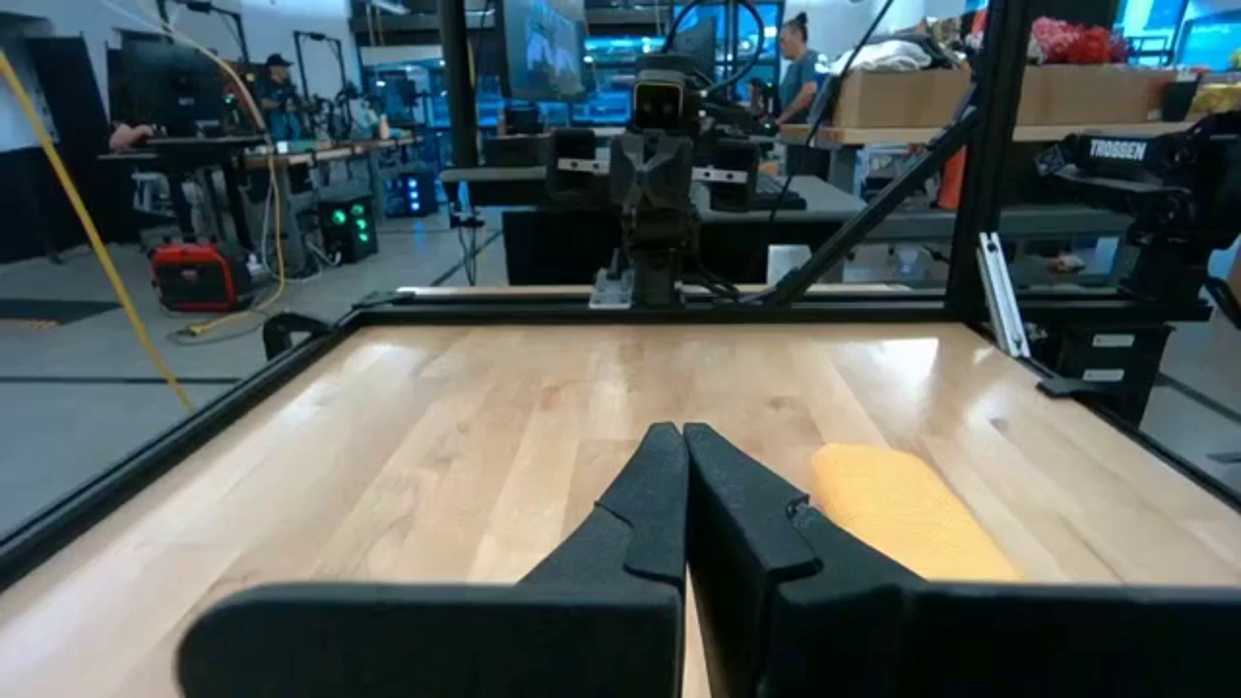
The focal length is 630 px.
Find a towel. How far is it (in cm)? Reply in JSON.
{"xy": [904, 516], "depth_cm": 37.8}
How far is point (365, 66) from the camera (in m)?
4.61
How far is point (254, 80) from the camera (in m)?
3.77
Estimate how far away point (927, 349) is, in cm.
67.4
